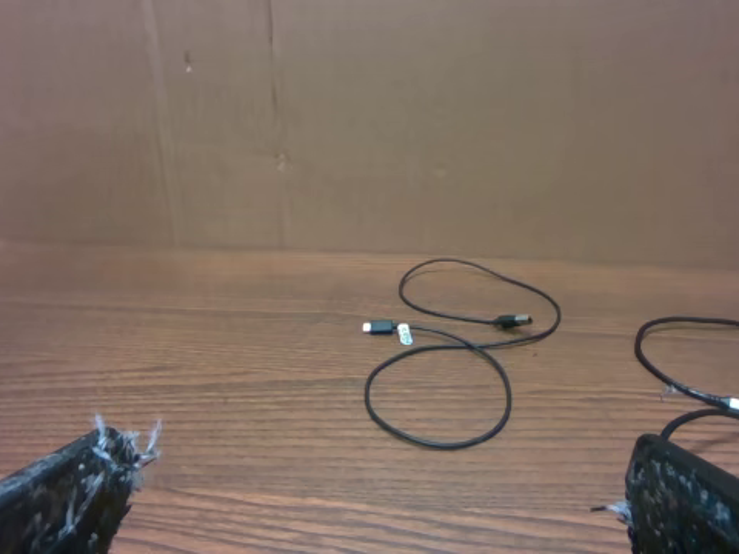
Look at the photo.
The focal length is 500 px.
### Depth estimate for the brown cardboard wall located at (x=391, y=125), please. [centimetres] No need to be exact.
57

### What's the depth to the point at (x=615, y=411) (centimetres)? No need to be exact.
37

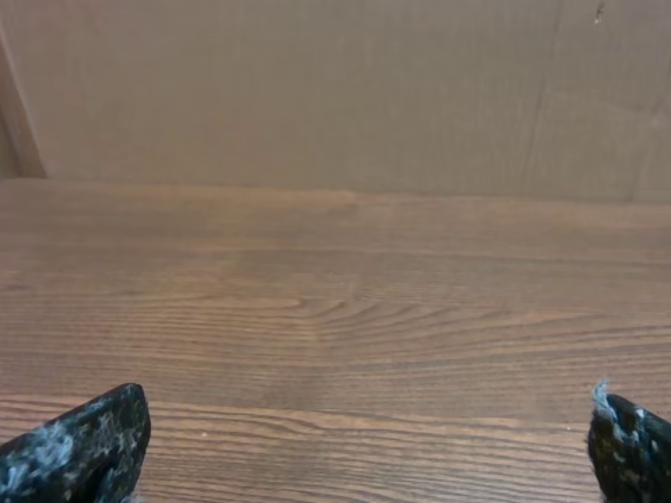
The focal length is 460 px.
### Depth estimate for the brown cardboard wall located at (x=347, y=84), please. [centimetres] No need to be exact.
56

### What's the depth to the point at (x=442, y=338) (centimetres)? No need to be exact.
36

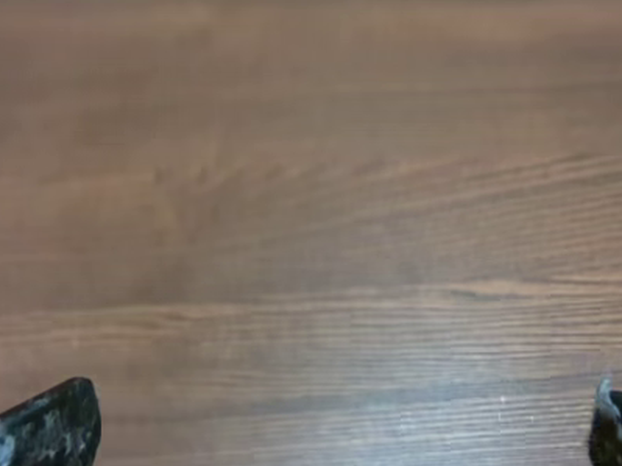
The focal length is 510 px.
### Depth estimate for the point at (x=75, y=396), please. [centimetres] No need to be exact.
9

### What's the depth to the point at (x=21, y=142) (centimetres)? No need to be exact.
45

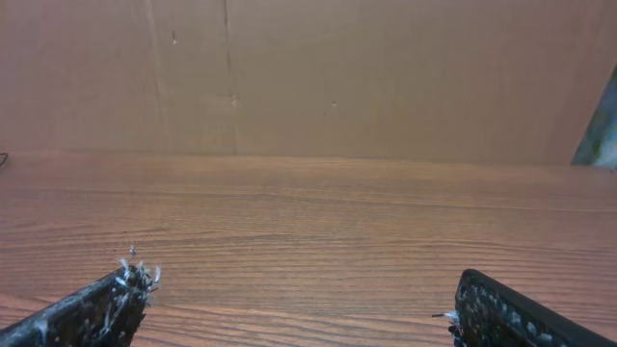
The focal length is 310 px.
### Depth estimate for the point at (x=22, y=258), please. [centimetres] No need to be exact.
37

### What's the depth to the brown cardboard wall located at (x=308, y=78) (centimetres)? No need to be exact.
57

